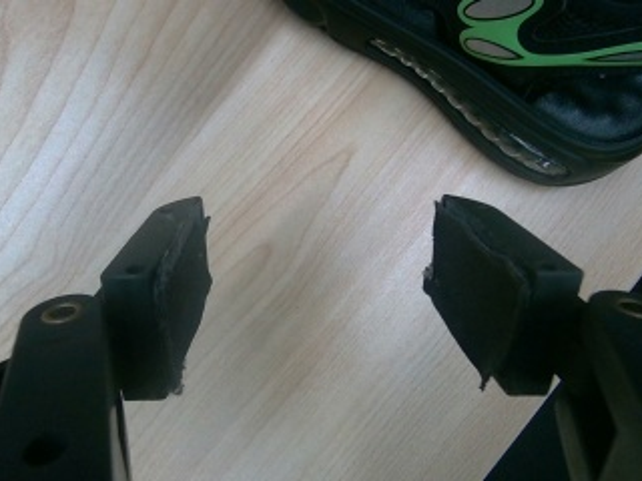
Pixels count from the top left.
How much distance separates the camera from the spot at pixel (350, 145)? The distance from the camera to the spot at pixel (350, 145) is 17.2 cm.
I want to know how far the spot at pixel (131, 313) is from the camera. The distance from the camera to the spot at pixel (131, 313) comes out to 7.3 cm.
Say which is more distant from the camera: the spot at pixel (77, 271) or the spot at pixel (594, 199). In this photo, of the spot at pixel (77, 271) and the spot at pixel (594, 199), the more distant one is the spot at pixel (594, 199).
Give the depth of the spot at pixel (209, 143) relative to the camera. From the lens, the spot at pixel (209, 143) is about 16.5 cm away.
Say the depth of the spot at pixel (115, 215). The spot at pixel (115, 215) appears at a camera distance of 16.0 cm.
